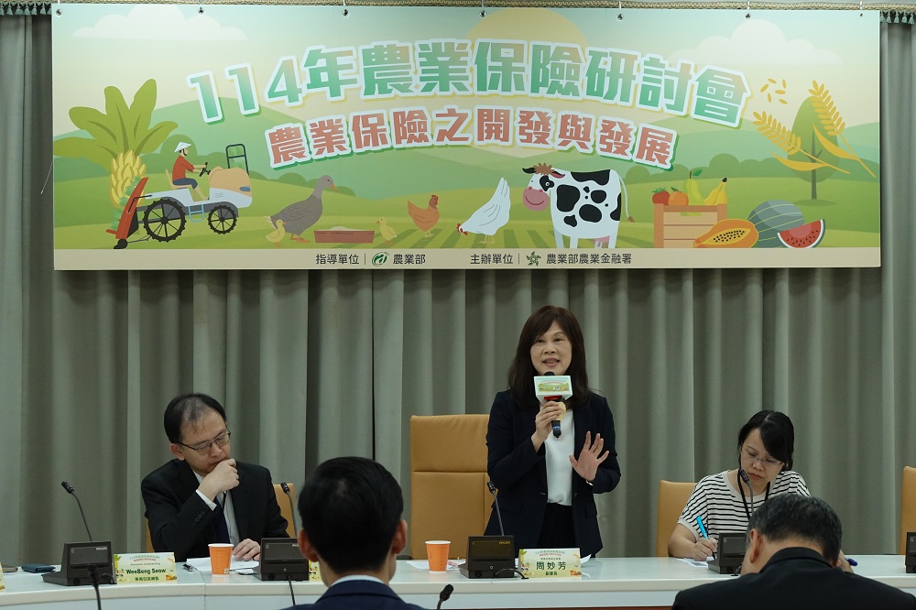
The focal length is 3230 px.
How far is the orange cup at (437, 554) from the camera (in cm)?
1053.0
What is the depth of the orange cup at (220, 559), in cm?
1047.0
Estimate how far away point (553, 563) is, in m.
10.39
